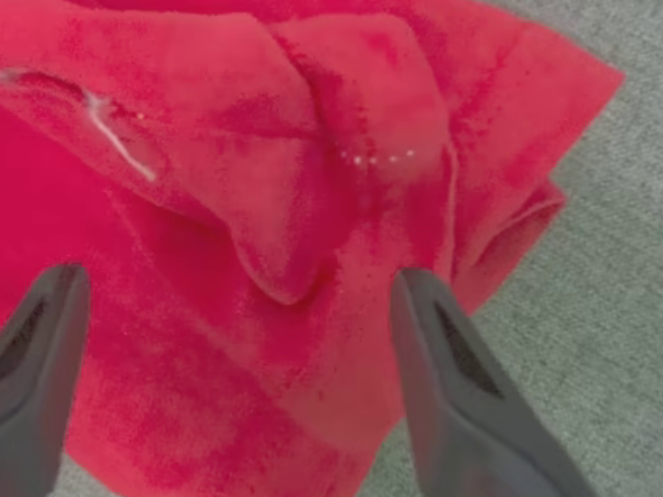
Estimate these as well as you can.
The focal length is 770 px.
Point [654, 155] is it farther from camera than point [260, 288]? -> Yep
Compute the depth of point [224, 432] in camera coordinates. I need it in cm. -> Roughly 14.3 centimetres from the viewpoint.
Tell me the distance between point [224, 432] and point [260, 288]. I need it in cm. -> It comes to 3.5 centimetres.
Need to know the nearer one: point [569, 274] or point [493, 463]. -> That's point [493, 463].
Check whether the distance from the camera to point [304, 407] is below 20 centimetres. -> Yep
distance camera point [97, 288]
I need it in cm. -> It's roughly 14.4 centimetres from the lens.
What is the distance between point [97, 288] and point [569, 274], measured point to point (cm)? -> Somewhere around 9.1 centimetres.
